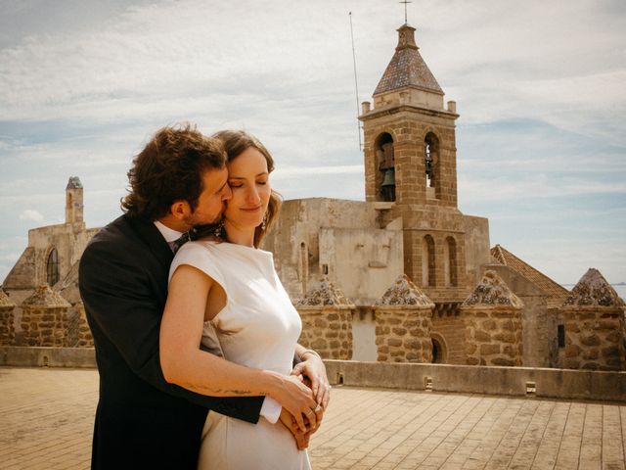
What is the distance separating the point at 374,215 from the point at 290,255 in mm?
5162

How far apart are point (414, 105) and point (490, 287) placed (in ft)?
55.9

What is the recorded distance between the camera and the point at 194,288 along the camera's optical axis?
2.16m

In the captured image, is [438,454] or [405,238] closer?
[438,454]

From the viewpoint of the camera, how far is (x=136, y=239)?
2312 millimetres

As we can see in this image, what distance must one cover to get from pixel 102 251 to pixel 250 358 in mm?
656

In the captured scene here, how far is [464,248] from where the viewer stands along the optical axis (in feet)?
91.0

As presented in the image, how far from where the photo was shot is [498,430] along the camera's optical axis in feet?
23.5

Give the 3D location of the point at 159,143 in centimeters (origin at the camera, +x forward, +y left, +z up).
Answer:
(225, 54, 32)

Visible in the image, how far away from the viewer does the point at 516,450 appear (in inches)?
245

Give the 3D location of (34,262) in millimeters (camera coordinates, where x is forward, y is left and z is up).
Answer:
(34938, 15262, -1529)

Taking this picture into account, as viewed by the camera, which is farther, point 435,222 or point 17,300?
point 17,300

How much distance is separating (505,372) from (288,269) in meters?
12.8

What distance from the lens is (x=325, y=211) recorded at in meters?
22.5

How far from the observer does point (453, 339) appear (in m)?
25.8

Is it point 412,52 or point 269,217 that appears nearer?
point 269,217

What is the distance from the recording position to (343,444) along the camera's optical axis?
22.1ft

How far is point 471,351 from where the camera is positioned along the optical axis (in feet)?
34.2

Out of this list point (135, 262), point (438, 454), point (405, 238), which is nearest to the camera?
point (135, 262)

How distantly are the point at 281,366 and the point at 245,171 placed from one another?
769mm

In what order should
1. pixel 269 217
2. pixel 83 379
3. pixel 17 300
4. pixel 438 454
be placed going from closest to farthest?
pixel 269 217, pixel 438 454, pixel 83 379, pixel 17 300

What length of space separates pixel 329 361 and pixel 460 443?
4.39 m

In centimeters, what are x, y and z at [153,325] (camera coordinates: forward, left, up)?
(214, 54, -30)
